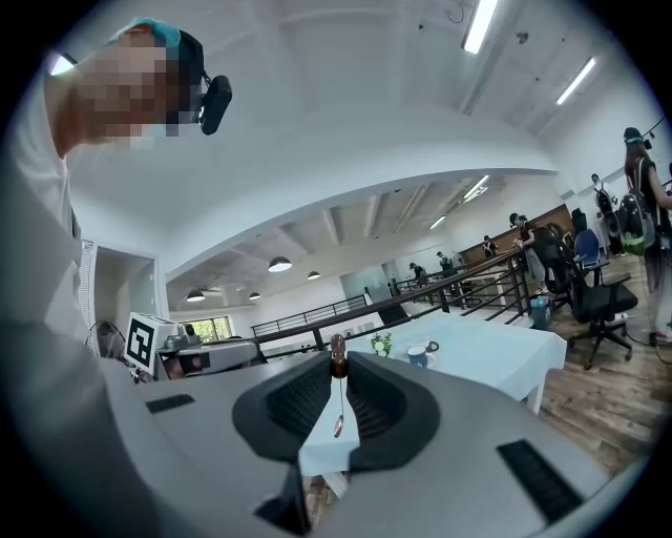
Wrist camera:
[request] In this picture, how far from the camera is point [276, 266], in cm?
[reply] 331.8 centimeters
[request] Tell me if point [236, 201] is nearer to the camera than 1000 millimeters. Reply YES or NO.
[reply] NO
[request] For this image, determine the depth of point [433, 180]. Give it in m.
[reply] 1.724 meters
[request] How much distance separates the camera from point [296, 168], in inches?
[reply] 68.2 inches
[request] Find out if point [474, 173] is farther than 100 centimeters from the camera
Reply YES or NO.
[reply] YES
